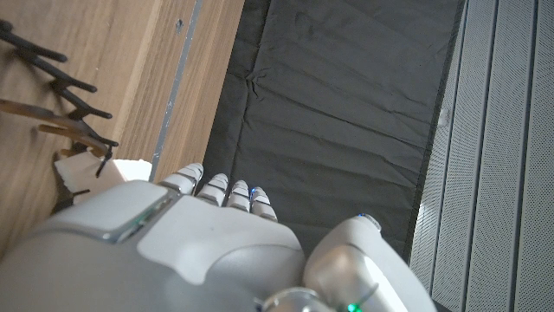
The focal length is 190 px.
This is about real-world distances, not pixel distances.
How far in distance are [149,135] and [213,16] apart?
0.23 metres

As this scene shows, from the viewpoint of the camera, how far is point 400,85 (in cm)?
76.7

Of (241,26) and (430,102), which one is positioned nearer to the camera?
(241,26)

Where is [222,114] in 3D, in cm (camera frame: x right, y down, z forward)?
(-15.5, -13.0, 59.0)

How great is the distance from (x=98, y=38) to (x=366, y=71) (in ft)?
2.67

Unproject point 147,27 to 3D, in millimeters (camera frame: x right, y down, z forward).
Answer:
(-112, -110, 171)

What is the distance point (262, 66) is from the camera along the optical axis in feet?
2.07

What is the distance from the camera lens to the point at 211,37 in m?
0.34

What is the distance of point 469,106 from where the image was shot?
1.35 meters

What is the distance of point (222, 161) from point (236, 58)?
305 millimetres

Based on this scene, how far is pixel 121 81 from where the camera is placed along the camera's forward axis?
155mm

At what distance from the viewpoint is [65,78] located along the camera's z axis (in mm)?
97

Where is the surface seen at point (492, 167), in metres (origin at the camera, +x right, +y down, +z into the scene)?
(1.311, 0.039, 1.145)

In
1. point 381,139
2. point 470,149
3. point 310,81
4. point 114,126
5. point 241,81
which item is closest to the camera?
point 114,126

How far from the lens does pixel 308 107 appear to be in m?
0.67

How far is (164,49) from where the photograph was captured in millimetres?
205

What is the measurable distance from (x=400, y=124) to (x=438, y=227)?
1059mm

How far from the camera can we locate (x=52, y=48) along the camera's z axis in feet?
0.33

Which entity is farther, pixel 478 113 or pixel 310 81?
pixel 478 113

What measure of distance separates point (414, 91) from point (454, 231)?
3.421 ft

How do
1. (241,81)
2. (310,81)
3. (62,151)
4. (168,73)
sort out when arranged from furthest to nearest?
(310,81) → (241,81) → (168,73) → (62,151)

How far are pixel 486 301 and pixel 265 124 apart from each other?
1.49 meters

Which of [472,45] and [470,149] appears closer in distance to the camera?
[470,149]
